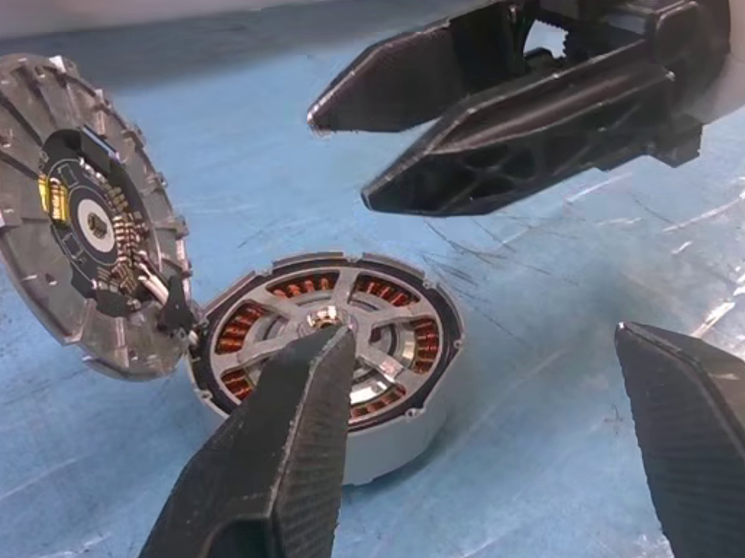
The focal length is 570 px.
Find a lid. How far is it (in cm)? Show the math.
Pixel: (86, 232)
Endpoints: (1, 58), (160, 376)
Size in the image = √((160 − 1)² + (376 − 58)²) = 356 px
True size ≈ 8.6 cm
Depth = focal length × true size ÷ size in the image = 570 × 8.6 ÷ 356 = 13.8 cm
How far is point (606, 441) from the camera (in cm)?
20.1
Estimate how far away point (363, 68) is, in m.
0.16
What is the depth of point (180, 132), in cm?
39.6
